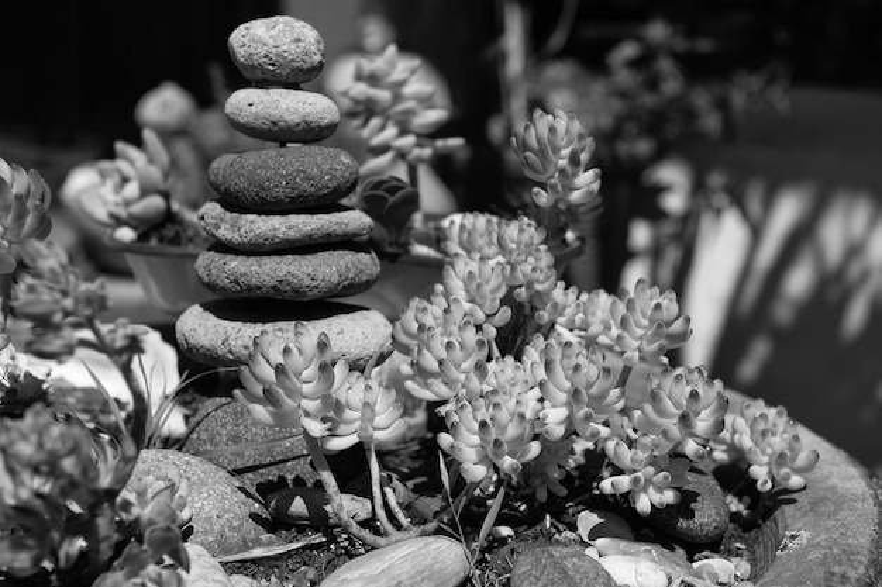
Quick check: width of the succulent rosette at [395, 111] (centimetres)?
About 5.2cm.
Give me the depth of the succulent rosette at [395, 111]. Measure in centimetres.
About 68.2cm.
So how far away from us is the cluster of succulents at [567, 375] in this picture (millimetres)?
About 514mm.
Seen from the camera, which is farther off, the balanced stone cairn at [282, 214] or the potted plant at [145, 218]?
The potted plant.
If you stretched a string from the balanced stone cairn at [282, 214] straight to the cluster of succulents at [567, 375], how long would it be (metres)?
About 0.131m.
